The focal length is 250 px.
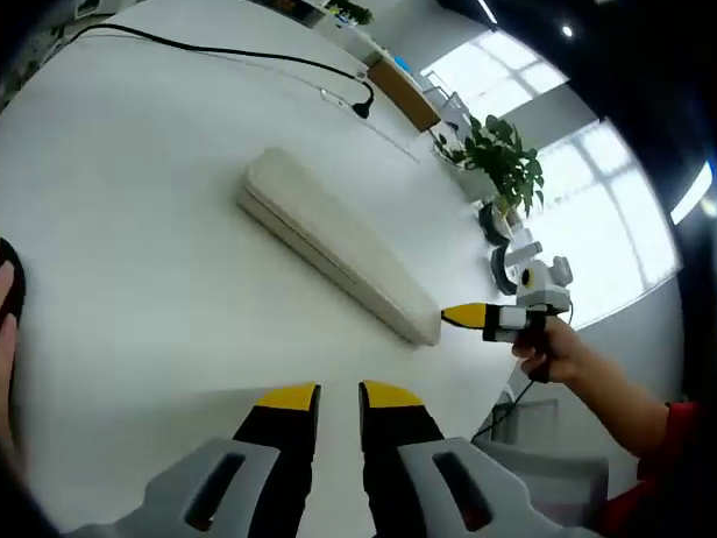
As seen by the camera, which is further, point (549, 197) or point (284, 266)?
point (549, 197)

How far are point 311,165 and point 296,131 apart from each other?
0.057 meters

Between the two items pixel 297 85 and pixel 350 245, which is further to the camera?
pixel 297 85

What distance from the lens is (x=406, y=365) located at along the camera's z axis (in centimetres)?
23.4

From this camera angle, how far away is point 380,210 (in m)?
0.310

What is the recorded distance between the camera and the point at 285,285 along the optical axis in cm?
17.2

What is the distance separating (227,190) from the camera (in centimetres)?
16.3

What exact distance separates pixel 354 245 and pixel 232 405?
15.0cm

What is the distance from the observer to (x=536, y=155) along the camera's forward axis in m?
0.692

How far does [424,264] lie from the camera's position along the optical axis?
1.122 feet

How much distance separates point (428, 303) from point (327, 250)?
13.8 centimetres

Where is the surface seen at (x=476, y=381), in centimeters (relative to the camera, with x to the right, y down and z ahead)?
(19.6, 18.4, 34.3)

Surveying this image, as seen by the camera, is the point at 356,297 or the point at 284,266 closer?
the point at 284,266

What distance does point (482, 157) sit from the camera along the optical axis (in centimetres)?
75.6

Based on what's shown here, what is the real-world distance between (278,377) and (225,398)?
0.128ft

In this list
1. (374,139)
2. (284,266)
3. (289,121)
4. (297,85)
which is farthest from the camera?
(374,139)

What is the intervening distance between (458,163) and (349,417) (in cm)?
90.0

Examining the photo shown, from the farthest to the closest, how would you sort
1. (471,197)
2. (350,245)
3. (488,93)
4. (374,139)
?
1. (488,93)
2. (471,197)
3. (374,139)
4. (350,245)

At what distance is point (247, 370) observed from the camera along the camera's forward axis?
0.422 ft

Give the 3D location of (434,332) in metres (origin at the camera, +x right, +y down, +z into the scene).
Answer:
(0.082, 0.068, 0.250)

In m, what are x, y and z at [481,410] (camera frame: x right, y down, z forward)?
(0.208, 0.235, 0.326)

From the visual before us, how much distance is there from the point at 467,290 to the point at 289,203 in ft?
1.261

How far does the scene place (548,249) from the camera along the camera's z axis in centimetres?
185.2
